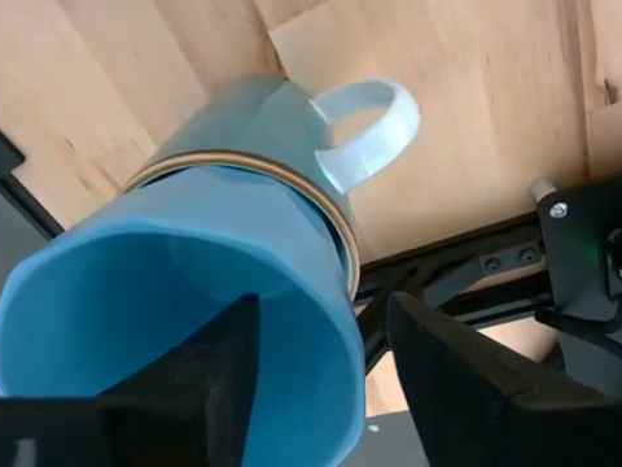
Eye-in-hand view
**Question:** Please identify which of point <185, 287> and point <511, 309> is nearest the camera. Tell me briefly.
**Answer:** Point <185, 287> is nearer the lens.

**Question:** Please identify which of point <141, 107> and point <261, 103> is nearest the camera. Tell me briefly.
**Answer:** Point <261, 103> is nearer the lens.

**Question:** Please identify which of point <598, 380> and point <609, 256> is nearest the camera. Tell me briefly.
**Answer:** Point <609, 256> is nearer the lens.

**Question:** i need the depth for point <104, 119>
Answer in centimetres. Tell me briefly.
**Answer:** I'd say 24.2 centimeters.

